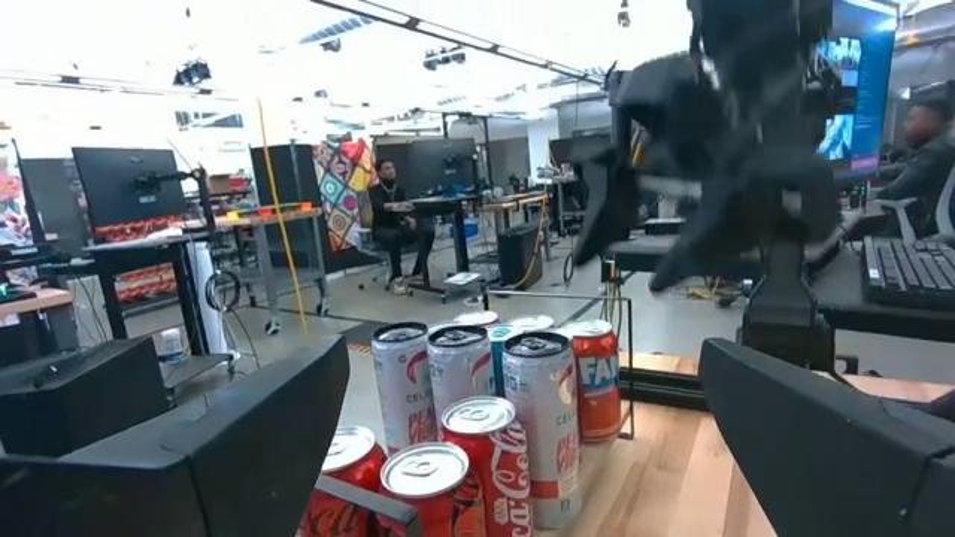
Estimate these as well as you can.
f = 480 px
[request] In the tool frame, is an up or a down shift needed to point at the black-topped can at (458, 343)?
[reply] down
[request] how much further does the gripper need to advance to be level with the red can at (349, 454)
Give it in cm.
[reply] 16.2 centimetres
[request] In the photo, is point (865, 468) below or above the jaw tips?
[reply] below
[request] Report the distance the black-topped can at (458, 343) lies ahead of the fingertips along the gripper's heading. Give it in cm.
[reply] 27.3 centimetres
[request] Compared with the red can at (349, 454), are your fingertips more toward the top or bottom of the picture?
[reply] top
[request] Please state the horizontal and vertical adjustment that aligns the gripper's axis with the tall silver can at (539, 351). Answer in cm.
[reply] right: 3.5 centimetres / down: 13.6 centimetres
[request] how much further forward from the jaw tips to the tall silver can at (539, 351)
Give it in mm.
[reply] 247 millimetres
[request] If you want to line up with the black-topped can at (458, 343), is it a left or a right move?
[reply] left
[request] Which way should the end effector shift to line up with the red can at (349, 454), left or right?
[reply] left
